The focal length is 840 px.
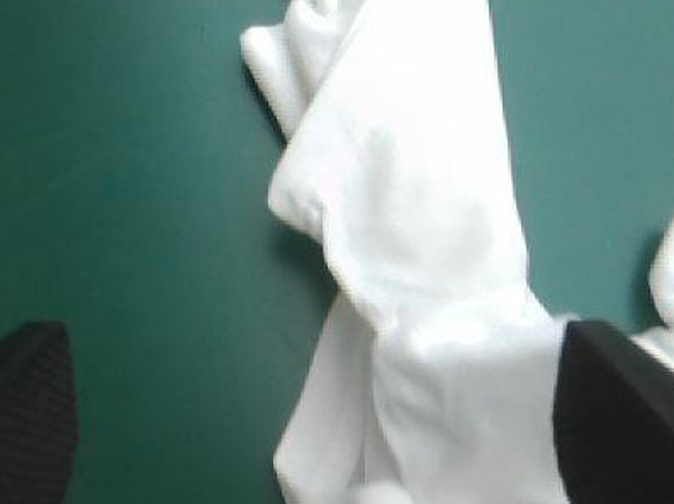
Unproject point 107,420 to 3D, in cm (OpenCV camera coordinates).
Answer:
(-7.8, 5.7, 29.3)

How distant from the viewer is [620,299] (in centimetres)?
31.6

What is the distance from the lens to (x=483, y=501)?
0.29 meters

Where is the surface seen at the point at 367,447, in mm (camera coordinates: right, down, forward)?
(10, 65, 294)

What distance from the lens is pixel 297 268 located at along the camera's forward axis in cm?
31.2

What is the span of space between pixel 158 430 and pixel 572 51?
0.22 meters

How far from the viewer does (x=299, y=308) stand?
12.11 inches

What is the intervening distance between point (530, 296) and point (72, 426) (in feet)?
0.72

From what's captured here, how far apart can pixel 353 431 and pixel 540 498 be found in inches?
2.57

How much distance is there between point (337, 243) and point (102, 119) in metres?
0.11

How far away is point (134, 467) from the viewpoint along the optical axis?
0.29m

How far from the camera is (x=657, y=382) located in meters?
0.10

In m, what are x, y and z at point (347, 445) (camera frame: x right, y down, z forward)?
(0.003, 0.065, 0.295)

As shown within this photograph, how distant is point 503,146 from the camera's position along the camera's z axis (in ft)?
1.05

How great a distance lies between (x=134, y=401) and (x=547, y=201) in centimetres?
16.9

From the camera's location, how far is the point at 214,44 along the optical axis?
0.33 meters

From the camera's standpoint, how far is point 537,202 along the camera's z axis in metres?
0.33

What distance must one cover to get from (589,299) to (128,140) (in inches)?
7.23
